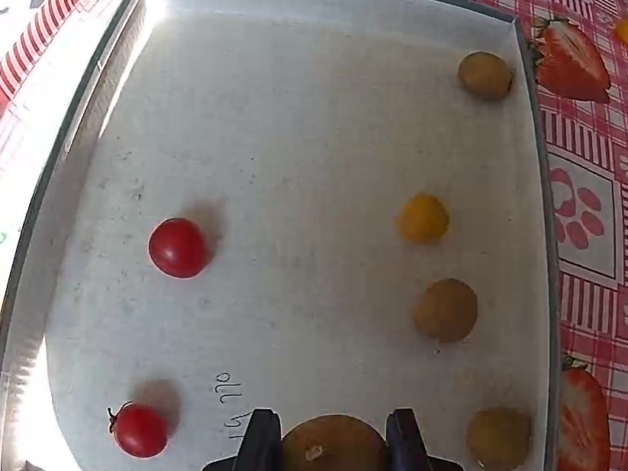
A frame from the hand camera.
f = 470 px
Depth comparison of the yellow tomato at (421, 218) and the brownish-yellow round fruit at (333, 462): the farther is the yellow tomato.
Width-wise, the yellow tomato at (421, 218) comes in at 22 millimetres.
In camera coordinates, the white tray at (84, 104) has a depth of 176 millimetres.
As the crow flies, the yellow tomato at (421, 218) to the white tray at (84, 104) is 157 millimetres.
